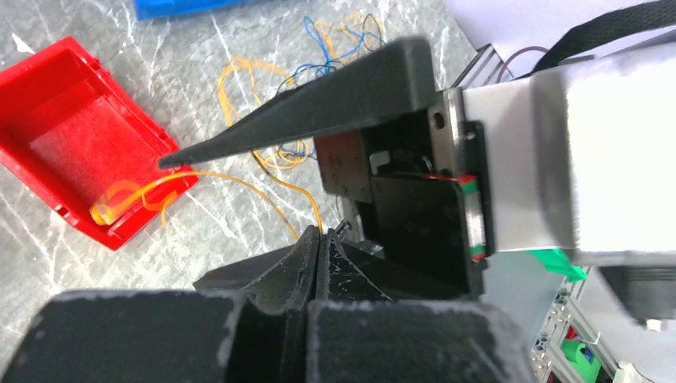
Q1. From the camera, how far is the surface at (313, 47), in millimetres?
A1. 535 mm.

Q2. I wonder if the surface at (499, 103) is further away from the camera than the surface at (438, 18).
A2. No.

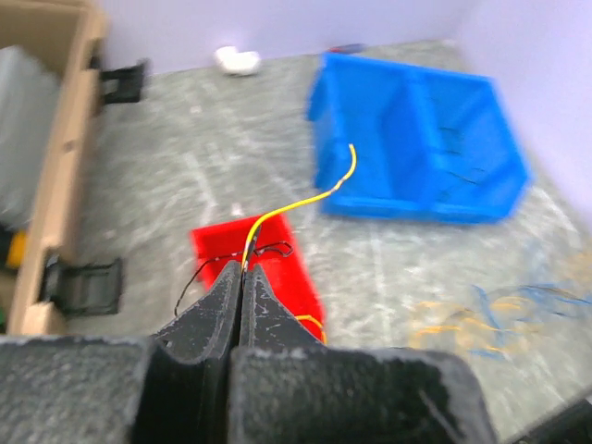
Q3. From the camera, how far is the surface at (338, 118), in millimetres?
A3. 561 mm.

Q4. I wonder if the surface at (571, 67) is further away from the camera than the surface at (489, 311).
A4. Yes.

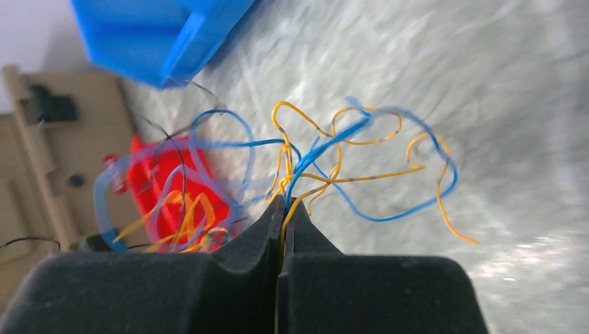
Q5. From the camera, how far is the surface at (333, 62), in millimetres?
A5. 221 mm.

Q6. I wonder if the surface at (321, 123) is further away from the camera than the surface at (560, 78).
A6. Yes.

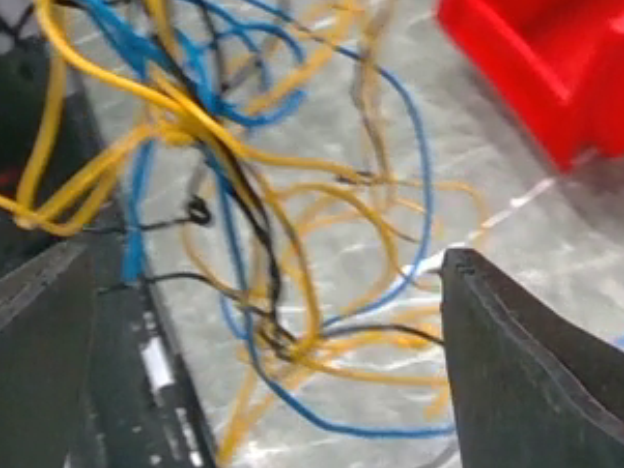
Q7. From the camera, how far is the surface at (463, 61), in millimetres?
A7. 459 mm.

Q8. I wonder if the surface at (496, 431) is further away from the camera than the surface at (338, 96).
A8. No.

